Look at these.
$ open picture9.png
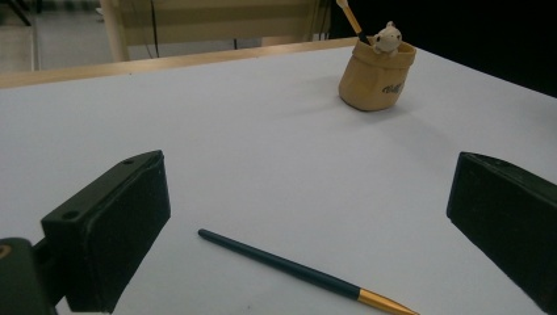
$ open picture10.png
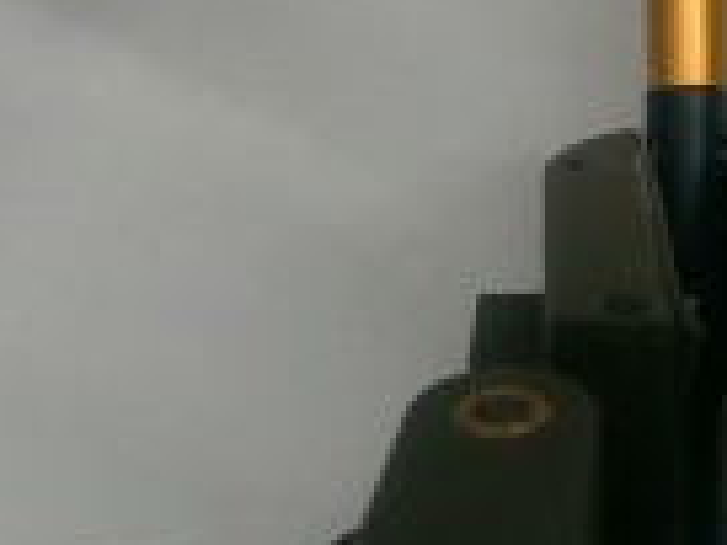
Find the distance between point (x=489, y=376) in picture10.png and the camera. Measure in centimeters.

about 7.6 centimetres

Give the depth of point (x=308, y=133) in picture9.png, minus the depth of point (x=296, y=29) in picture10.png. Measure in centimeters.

19.1 centimetres

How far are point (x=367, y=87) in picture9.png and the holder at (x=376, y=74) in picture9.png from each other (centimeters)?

about 1.9 centimetres

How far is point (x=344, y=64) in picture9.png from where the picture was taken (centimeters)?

about 50.9 centimetres

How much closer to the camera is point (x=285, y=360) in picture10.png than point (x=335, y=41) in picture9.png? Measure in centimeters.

56.1 centimetres

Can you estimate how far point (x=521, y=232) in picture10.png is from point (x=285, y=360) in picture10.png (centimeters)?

about 2.8 centimetres

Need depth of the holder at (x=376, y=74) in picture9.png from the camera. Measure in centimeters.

about 34.3 centimetres

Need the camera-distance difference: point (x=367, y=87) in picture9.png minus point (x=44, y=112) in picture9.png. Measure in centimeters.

about 6.4 centimetres

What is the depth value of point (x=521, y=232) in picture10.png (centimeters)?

about 12.0 centimetres

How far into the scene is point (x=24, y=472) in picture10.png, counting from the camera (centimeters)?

about 13.3 centimetres

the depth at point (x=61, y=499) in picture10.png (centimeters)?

about 13.2 centimetres

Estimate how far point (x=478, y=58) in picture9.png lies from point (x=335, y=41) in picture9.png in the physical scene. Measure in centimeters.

about 55.1 centimetres

